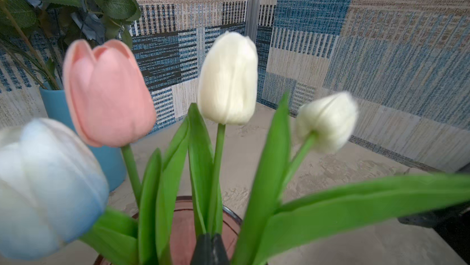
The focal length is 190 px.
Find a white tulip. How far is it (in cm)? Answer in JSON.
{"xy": [32, 188], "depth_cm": 5.6}
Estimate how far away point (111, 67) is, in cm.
6.9
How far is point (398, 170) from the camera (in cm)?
46.9
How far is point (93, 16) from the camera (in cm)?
29.2
